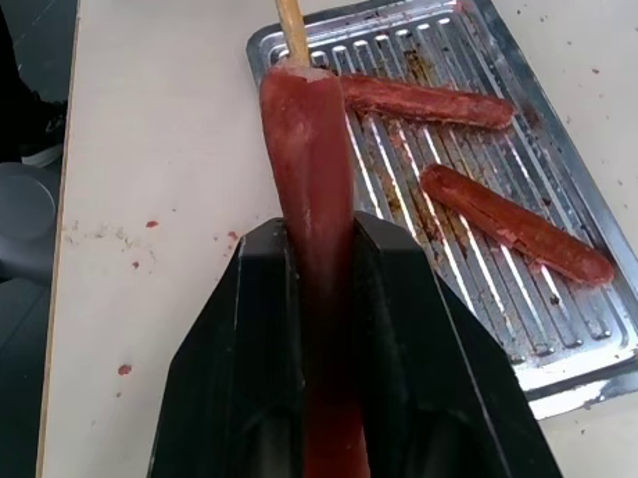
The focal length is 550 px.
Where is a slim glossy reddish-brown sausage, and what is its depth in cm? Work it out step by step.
Location: (497, 215)
Endpoints: (422, 176), (612, 279)
Span in pixels = sqrt((612 - 422)^2 + (279 - 176)^2) = 216 px
Real span ≈ 8.9 cm
Distance from the camera = focal length * real span / span in pixels = 550 * 8.9 / 216 = 22.7 cm
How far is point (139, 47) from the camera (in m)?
0.32
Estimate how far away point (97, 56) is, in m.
0.32
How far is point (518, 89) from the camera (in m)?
0.28
